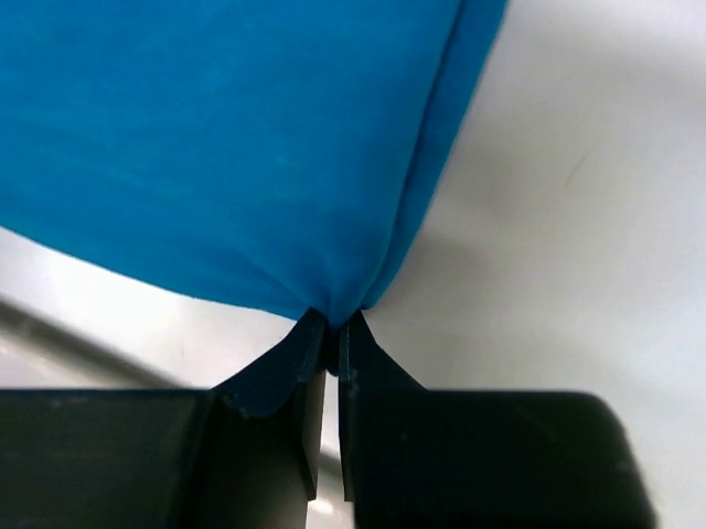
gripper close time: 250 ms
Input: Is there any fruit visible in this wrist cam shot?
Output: No, there's no fruit in view.
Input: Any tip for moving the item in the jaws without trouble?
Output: Keep a firm pinch and lift slowly
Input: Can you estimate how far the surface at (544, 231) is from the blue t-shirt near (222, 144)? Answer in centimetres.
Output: It's about 9.5 cm.
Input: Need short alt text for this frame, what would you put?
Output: Gripper pinching a piece of blue fabric
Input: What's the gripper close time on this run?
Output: 250 ms
